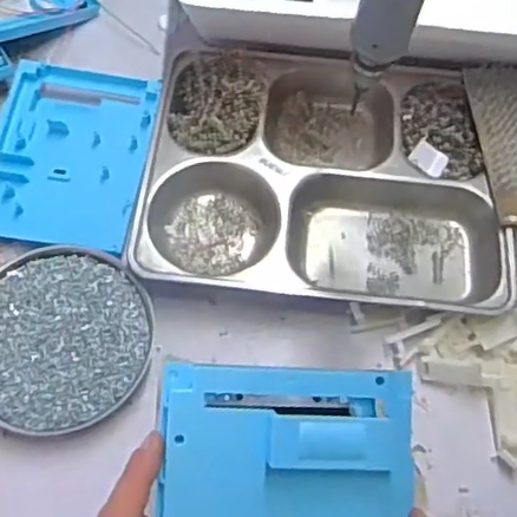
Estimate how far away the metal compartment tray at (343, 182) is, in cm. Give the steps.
Endpoints: (137, 196), (512, 234)
Real size ≈ 29.8 cm
Size in pixels = sqrt((512 - 137)^2 + (234 - 196)^2) = 377 px
Focal length ≈ 720 px
Depth = focal length * real size / size in pixels = 720 * 29.8 / 377 = 56.9 cm
